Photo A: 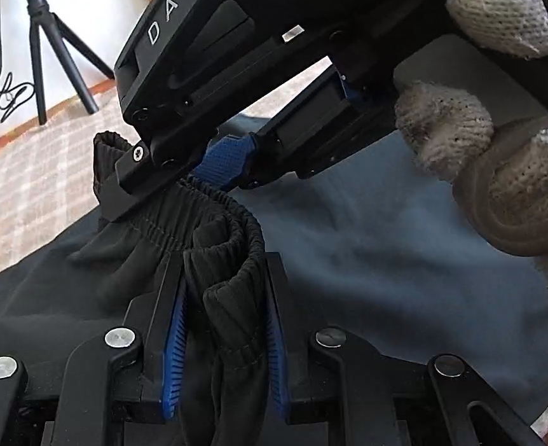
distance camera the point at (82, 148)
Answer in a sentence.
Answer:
The camera is separated from the point at (82, 148) by 40.1 cm.
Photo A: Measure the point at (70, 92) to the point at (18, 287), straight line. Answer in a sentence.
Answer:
The point at (70, 92) and the point at (18, 287) are 44.0 cm apart.
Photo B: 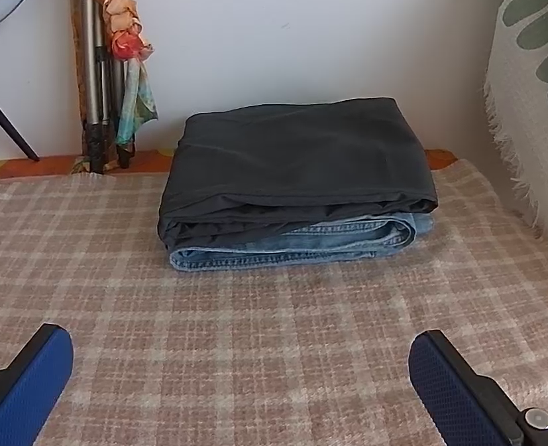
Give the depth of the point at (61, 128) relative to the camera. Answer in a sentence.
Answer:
The camera sees the point at (61, 128) at a depth of 53.8 cm.
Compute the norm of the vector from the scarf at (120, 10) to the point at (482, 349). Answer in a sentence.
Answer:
The scarf at (120, 10) and the point at (482, 349) sit about 50.1 cm from each other.
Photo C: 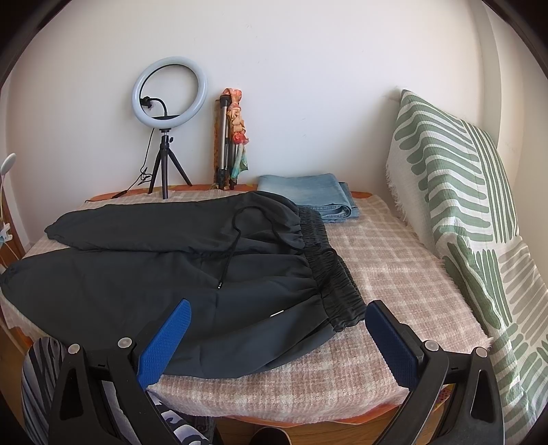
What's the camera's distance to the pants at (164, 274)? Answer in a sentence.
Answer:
In this image, the depth of the pants at (164, 274) is roughly 30.1 cm.
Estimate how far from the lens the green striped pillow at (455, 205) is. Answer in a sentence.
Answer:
From the viewpoint of this photo, the green striped pillow at (455, 205) is 38.2 cm away.
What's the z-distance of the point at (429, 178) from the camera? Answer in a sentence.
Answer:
The z-distance from the camera to the point at (429, 178) is 44.5 cm.
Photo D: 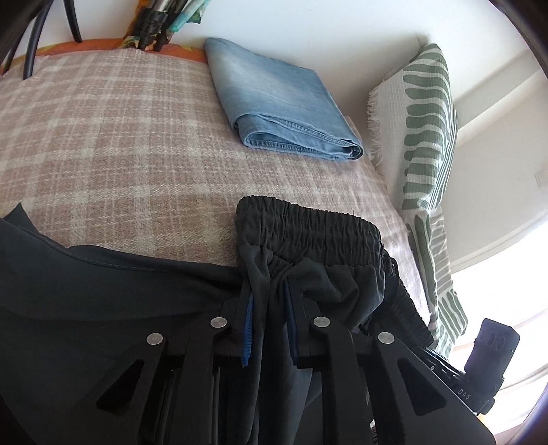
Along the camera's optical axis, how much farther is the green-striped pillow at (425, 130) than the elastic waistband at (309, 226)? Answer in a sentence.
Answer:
The distance from the camera to the green-striped pillow at (425, 130) minus the distance to the elastic waistband at (309, 226) comes out to 23.3 cm.
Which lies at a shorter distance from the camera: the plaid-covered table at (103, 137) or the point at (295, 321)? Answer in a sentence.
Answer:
In this photo, of the plaid-covered table at (103, 137) and the point at (295, 321), the one closer to the camera is the point at (295, 321).
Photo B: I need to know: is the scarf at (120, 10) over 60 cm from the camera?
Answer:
no
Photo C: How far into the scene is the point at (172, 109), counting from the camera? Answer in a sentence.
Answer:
The distance from the camera to the point at (172, 109) comes out to 53.7 cm.
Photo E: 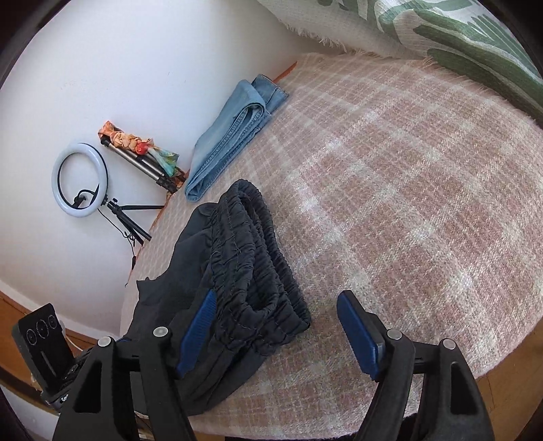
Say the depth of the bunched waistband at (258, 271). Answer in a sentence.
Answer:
From the lens, the bunched waistband at (258, 271) is about 13.3 cm away.
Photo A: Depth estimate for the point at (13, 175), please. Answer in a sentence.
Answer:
The point at (13, 175) has a depth from the camera of 40.4 cm.
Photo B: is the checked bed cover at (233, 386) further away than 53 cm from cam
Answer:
no
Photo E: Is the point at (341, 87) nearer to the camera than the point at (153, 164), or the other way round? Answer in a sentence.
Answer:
In the depth comparison of the point at (153, 164) and the point at (341, 87), the closer one is the point at (341, 87).
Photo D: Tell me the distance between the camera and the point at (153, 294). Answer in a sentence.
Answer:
The distance from the camera to the point at (153, 294) is 10.5 cm.
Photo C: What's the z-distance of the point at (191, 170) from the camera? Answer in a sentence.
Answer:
The picture puts the point at (191, 170) at a depth of 67.1 cm.
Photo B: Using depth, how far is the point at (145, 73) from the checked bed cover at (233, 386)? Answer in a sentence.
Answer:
distance from the point at (145, 73) to the checked bed cover at (233, 386) is roughly 39.2 cm
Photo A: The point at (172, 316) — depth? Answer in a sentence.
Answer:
The point at (172, 316) appears at a camera distance of 8.7 cm.
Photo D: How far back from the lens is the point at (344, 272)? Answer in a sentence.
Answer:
From the lens, the point at (344, 272) is about 14.3 cm away.
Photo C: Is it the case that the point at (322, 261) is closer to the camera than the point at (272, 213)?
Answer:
yes
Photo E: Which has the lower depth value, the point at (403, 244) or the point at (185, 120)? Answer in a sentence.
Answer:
Looking at the point at (403, 244) and the point at (185, 120), the camera sits closer to the point at (403, 244).
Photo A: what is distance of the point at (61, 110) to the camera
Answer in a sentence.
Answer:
Measured from the camera, the point at (61, 110) is 48.5 cm away.
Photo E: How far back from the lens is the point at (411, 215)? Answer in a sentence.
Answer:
In camera coordinates, the point at (411, 215) has a depth of 10.8 cm.
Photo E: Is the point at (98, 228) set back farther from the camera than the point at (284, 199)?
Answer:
yes
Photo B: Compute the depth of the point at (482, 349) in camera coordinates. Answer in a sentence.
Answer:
In camera coordinates, the point at (482, 349) has a depth of 28.4 cm.
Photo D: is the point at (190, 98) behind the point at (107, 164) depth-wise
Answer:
yes
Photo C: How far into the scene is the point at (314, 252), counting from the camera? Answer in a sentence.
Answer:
The range from the camera to the point at (314, 252) is 34.7 cm.
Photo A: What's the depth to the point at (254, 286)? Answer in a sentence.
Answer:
The distance between the lens and the point at (254, 286) is 10.7 cm.
